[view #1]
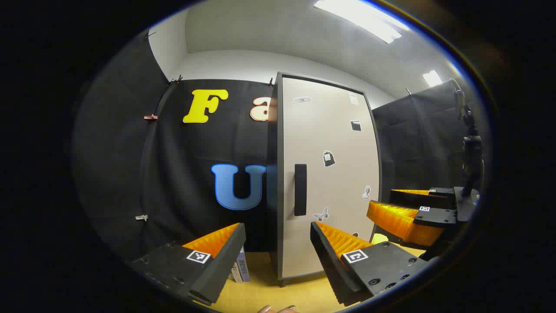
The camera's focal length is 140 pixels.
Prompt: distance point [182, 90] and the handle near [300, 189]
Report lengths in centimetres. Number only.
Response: 112.9

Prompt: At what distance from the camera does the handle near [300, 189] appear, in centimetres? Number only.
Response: 37.4

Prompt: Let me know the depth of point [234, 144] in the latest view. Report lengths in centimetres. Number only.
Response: 82.1

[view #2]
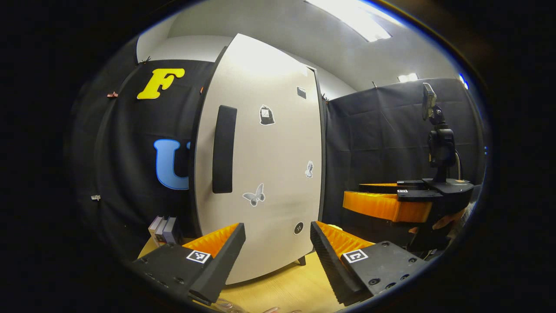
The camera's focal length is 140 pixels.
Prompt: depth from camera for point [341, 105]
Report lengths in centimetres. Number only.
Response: 125.0

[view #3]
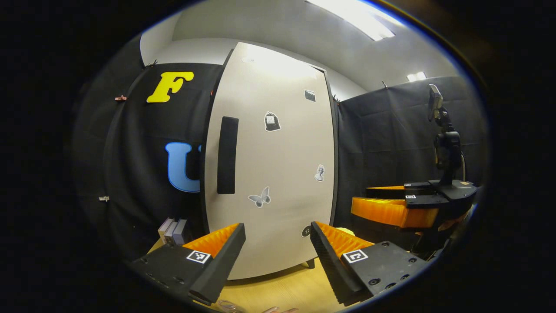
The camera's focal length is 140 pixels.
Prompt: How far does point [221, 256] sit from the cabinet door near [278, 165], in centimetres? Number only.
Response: 28.3

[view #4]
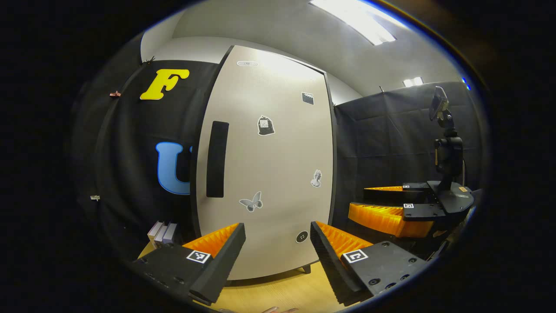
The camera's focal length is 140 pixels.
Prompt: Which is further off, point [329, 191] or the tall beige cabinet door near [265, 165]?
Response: point [329, 191]

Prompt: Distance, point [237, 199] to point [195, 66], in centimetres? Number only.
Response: 107.5

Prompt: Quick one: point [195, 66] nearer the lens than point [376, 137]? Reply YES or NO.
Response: YES

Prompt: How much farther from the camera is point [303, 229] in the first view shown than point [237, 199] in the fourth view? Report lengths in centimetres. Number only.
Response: 8.6

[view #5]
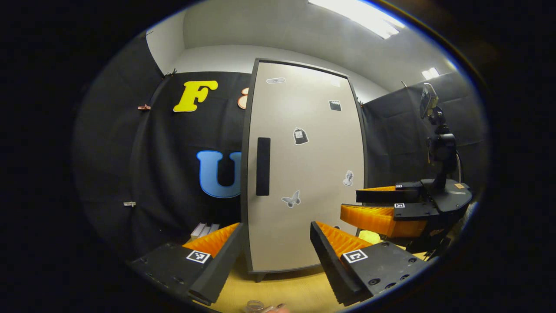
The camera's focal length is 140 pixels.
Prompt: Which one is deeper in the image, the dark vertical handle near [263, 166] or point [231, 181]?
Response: point [231, 181]

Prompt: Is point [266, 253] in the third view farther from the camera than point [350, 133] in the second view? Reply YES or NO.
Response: NO

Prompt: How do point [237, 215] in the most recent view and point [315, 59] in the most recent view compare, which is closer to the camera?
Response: point [237, 215] in the most recent view

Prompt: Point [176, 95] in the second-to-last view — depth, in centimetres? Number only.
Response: 60.2

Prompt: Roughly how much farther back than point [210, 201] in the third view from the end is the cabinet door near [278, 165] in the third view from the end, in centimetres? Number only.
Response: 6.6

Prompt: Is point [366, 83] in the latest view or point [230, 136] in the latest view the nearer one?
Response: point [230, 136] in the latest view

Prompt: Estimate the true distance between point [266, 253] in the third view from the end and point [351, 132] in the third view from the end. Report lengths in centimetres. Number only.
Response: 131.2

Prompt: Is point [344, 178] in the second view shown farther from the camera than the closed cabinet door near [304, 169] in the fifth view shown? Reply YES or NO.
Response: YES

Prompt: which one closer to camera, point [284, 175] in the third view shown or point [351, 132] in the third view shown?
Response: point [284, 175] in the third view shown

